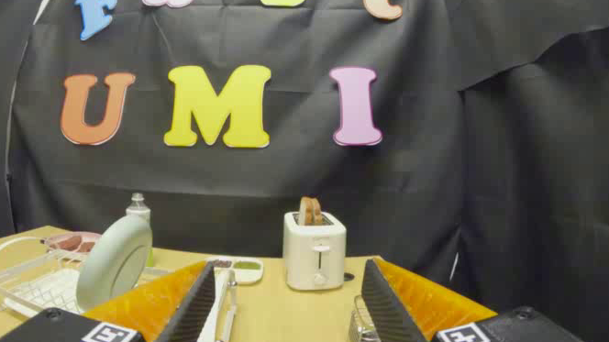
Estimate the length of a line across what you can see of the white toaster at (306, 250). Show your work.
Real size ≈ 13.0 cm
Edge pixels: (282, 250), (345, 250)
Size in pixels = 345 - 282 = 63 px
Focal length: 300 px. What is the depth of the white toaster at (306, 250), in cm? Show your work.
Depth = focal length · real size / size in pixels = 300 · 13.0 / 63 = 61.9 cm
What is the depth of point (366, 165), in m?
0.959
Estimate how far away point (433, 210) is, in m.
0.928
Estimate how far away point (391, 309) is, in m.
0.095
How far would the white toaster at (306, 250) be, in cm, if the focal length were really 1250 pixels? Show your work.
Depth = focal length · real size / size in pixels = 1250 · 13.0 / 63 = 257.9 cm
